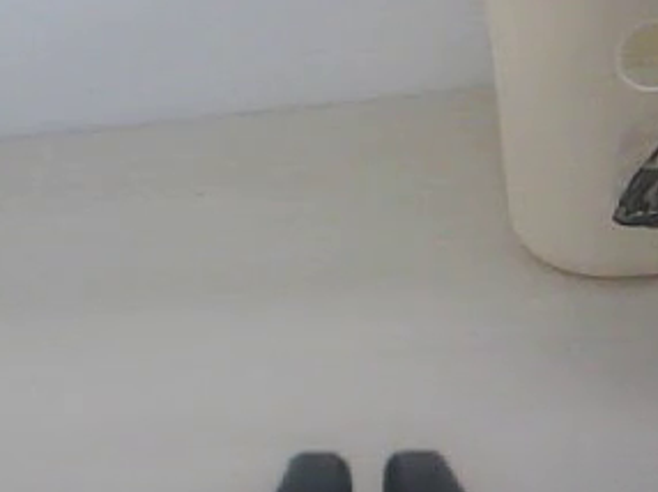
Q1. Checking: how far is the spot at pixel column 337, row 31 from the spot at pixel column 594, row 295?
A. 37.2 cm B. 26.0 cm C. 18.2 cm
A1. B. 26.0 cm

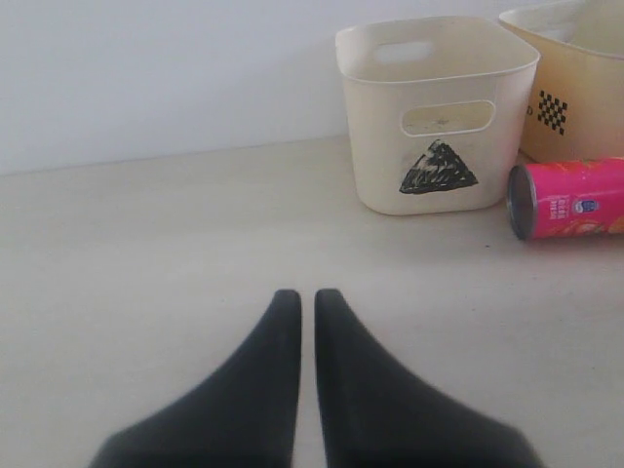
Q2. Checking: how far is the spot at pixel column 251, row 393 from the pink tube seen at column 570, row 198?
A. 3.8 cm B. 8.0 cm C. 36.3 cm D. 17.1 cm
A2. C. 36.3 cm

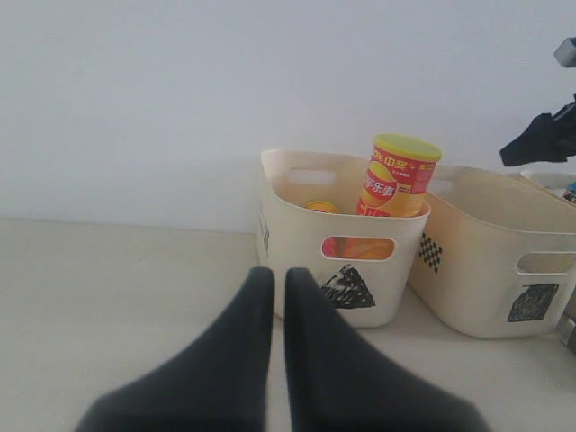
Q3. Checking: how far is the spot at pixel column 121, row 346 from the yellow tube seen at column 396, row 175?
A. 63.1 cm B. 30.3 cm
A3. B. 30.3 cm

